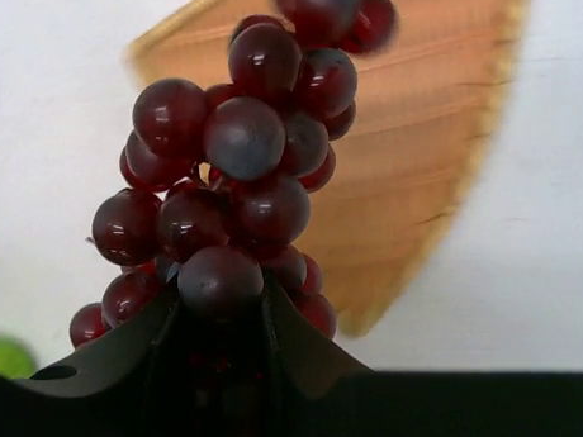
Measured from the camera, the spot at x=448, y=128 is 288 mm away.
Measured in 3D, the distance from the spot at x=429, y=267 to the spot at x=421, y=185 is 61 mm.
The vector from the spot at x=295, y=176 to the spot at x=463, y=81 has a length of 181 mm.
Measured from the camera, the spot at x=421, y=185 is 292 mm away.
Measured from the camera, the spot at x=295, y=176 is 141 mm away.
